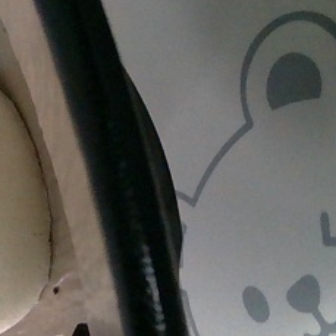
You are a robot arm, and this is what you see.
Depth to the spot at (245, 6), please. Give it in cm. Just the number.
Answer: 15.2
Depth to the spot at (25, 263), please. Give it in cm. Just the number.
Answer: 12.1
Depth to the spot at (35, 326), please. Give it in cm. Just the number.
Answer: 14.0
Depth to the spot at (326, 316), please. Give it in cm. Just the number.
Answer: 14.1
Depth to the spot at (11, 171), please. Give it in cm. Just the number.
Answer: 12.0
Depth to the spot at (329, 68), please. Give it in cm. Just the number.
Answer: 13.4
